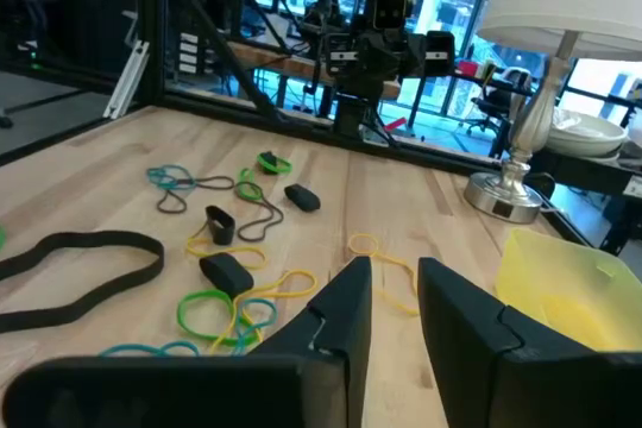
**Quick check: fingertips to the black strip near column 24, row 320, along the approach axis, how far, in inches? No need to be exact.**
The gripper's remaining advance to be level with the black strip near column 24, row 320 is 5 inches.

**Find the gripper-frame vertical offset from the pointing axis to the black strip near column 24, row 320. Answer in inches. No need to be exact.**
In the gripper's own frame, the vertical correction needed to align with the black strip near column 24, row 320 is 4 inches down.

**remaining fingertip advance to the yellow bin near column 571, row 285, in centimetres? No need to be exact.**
The forward distance from the fingertips along the approach axis to the yellow bin near column 571, row 285 is 28 centimetres.

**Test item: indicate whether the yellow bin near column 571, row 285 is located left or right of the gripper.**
Measured against the claw, the yellow bin near column 571, row 285 lies right.

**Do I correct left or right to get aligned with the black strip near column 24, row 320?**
The side of the gripper that the black strip near column 24, row 320 is on is the left.

